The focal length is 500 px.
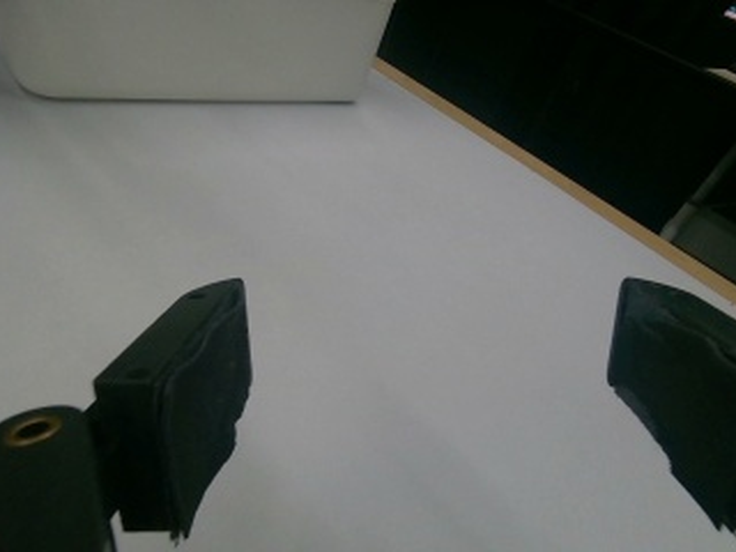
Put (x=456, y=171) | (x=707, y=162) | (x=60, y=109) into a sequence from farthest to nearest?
(x=707, y=162), (x=456, y=171), (x=60, y=109)

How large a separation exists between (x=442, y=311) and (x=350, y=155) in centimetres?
16.5

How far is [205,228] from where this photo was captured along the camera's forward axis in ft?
0.852

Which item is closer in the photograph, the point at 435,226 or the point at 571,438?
the point at 571,438

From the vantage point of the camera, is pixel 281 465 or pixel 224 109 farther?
pixel 224 109

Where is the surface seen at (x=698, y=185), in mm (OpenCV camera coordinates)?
(1043, -288, 1534)

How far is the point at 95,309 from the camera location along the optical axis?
20.1cm

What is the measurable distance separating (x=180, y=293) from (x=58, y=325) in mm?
47

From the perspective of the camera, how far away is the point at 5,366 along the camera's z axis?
0.566 ft

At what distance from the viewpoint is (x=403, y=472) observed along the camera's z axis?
0.607ft

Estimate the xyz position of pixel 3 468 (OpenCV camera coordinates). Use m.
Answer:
(-0.039, 0.021, 0.055)

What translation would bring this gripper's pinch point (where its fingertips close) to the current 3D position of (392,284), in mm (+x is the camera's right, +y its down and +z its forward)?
(0, -2, 159)

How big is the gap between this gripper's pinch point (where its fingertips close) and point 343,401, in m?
0.103

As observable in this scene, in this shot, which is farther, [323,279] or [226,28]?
[226,28]

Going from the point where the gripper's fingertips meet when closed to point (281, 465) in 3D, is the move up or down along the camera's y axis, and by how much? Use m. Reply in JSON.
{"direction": "down", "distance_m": 0.059}

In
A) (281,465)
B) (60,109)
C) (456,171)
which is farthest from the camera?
(456,171)

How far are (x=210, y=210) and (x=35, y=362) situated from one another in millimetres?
121

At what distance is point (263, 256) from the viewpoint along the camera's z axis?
0.256m

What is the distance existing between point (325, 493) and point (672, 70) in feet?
3.799

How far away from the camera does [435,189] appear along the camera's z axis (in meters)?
0.376

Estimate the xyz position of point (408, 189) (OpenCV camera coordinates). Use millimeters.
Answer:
(29, -63, 363)

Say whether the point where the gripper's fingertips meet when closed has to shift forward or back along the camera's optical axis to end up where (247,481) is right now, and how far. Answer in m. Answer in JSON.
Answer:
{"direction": "forward", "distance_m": 0.054}

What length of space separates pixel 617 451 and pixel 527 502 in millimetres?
63

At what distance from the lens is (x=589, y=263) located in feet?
1.179

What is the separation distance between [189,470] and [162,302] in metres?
0.158

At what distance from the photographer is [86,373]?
0.179 meters

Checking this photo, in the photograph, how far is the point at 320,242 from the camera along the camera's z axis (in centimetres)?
28.0
